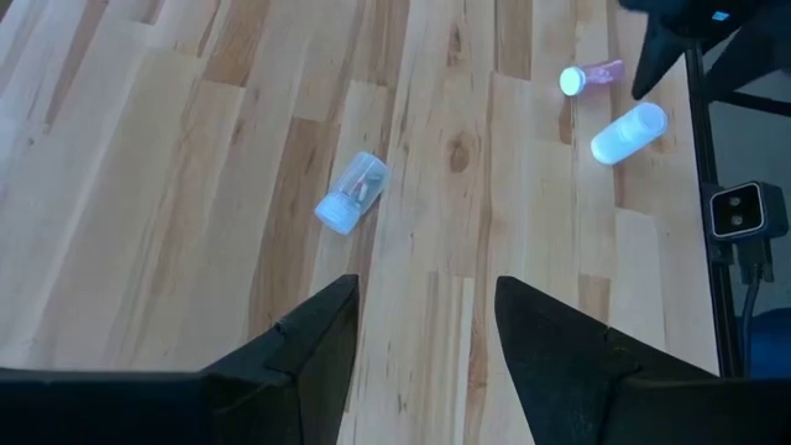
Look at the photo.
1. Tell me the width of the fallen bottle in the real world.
Approximately 33 mm.
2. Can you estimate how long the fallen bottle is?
Approximately 67 mm.
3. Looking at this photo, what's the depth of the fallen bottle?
Approximately 309 mm.
